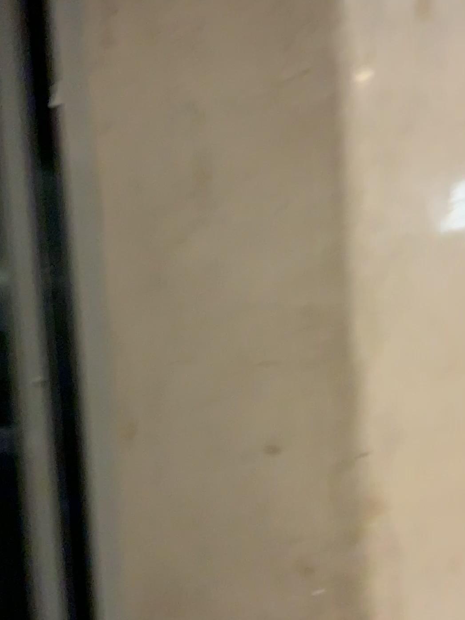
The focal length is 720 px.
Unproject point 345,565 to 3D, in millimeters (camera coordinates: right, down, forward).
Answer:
(212, 483, 1334)

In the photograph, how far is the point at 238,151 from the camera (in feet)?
4.57

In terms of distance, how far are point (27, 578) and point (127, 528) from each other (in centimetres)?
27

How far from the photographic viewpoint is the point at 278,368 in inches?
54.5

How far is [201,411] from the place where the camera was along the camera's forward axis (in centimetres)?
149

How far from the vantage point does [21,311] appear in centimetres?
159

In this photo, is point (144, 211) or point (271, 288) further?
point (144, 211)

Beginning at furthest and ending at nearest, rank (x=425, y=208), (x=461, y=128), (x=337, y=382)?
(x=461, y=128) → (x=425, y=208) → (x=337, y=382)

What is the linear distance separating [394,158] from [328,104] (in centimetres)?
17

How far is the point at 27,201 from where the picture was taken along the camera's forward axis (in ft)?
5.19

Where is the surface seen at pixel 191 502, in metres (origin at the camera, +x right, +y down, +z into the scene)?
(-0.09, 0.41, 1.52)

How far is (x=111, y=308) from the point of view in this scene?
159 centimetres

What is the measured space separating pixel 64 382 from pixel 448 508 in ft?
2.94

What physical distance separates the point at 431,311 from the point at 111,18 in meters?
0.91

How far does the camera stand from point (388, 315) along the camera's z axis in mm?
1349

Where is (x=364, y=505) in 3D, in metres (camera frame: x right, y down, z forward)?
(0.25, 0.36, 1.31)

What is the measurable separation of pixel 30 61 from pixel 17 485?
95cm

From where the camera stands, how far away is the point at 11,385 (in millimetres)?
1618

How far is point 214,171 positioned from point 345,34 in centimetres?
35

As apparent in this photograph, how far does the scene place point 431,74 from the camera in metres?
1.45

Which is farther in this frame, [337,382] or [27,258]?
[27,258]

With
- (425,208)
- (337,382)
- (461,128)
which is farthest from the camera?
(461,128)

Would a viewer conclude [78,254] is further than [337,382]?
Yes
